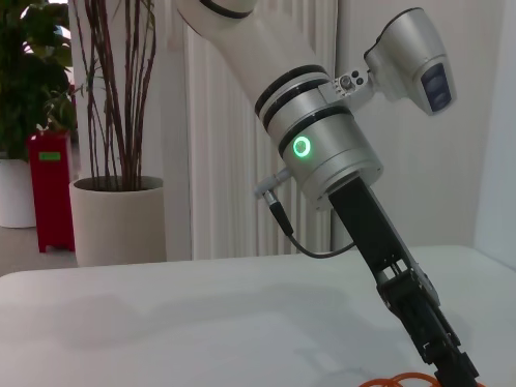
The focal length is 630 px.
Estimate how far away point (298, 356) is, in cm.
50.6
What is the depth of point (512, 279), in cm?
71.0
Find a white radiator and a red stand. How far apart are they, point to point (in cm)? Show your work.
White radiator: pixel (233, 152), depth: about 165.3 cm
Red stand: pixel (49, 149), depth: about 273.5 cm
Offset in the image plane: about 98.0 cm
Depth offset = 273.5 - 165.3 = 108.2 cm
Straight-line distance = sqrt(offset in the image plane^2 + depth offset^2) = sqrt(98.0^2 + 108.2^2) = 146.0 cm
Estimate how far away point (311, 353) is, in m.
0.513
